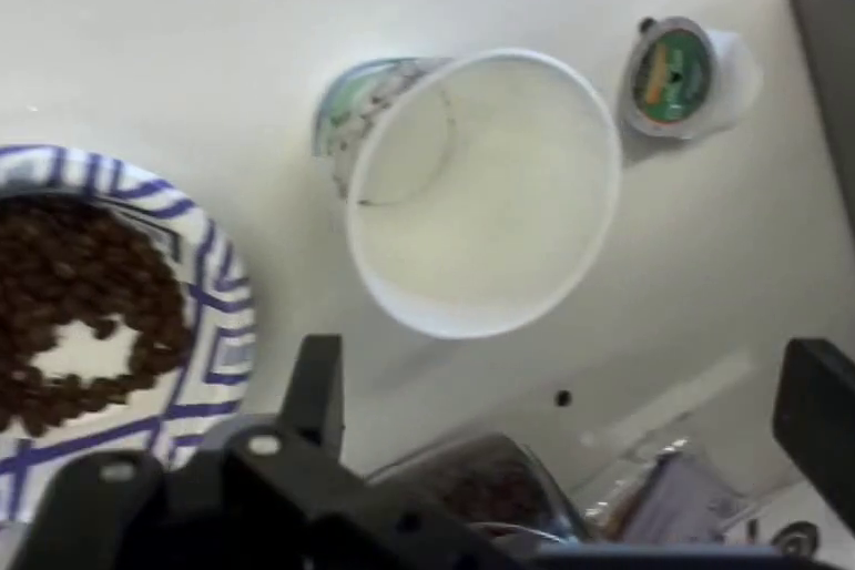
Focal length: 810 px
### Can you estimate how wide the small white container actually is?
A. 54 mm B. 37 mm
A

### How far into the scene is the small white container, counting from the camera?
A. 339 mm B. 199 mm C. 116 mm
A

